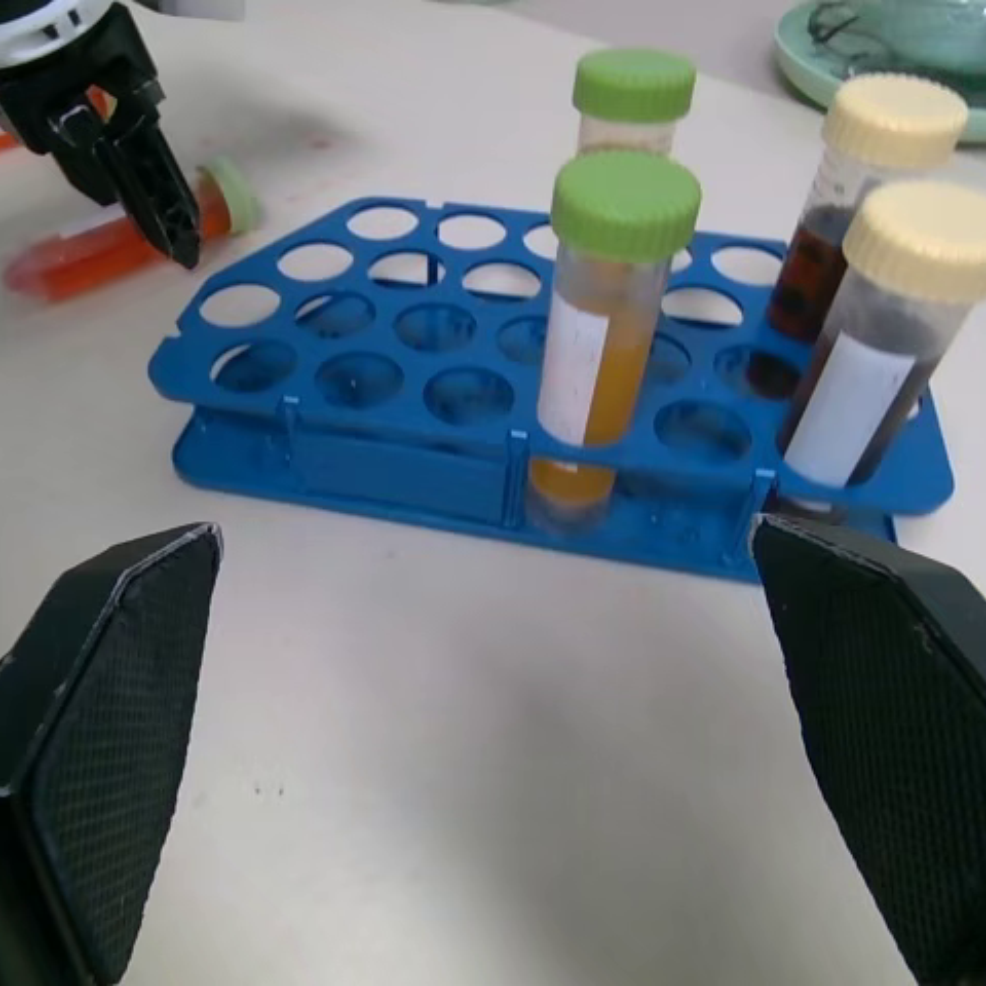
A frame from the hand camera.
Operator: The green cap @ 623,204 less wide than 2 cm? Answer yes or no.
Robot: No.
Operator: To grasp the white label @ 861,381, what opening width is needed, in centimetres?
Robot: Around 1.7 cm.
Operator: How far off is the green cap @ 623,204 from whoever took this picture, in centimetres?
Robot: Around 18.0 cm.
